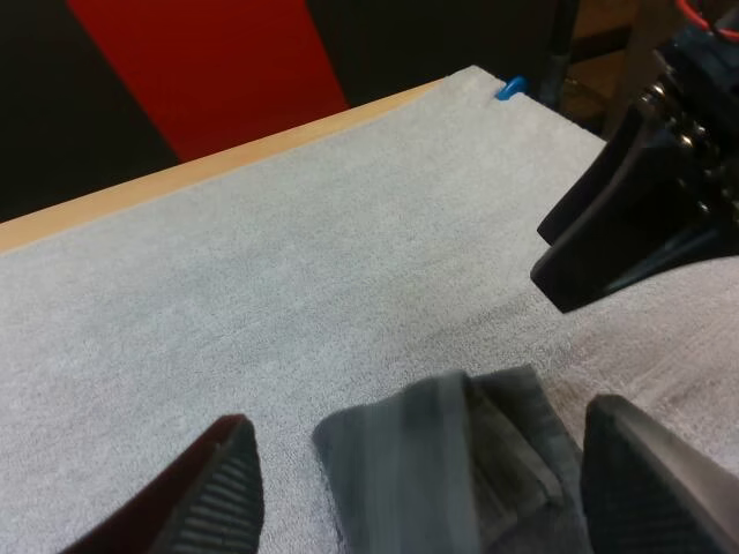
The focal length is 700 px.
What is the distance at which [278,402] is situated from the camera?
445 mm

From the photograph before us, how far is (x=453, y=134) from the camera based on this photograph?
66.1 centimetres

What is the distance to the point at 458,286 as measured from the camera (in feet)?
1.722

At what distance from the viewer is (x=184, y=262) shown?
0.527 metres

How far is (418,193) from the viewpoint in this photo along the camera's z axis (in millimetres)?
599

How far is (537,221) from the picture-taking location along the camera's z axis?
0.582 meters

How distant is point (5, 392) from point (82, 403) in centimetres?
5.0

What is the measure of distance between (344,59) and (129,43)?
0.915 feet

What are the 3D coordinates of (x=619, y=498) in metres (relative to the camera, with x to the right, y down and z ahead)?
(0.030, 0.027, 0.091)

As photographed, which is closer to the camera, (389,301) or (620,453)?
(620,453)

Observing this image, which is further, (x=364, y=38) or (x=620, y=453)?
(x=364, y=38)

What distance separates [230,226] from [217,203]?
31 millimetres

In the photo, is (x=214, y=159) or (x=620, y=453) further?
(x=214, y=159)

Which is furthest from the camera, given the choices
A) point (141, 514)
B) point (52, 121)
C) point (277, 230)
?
point (52, 121)

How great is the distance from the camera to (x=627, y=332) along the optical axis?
50.4 cm

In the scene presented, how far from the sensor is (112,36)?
0.791 metres

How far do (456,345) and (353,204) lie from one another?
165 mm

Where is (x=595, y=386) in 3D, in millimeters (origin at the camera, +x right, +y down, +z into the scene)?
(140, 64, 470)

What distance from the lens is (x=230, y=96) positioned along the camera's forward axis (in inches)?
36.02

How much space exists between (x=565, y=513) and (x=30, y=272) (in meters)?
0.398

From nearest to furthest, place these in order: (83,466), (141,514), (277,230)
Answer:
(141,514), (83,466), (277,230)

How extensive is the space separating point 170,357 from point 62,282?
11.0 centimetres

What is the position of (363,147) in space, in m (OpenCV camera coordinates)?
(-0.020, -0.129, 0.640)
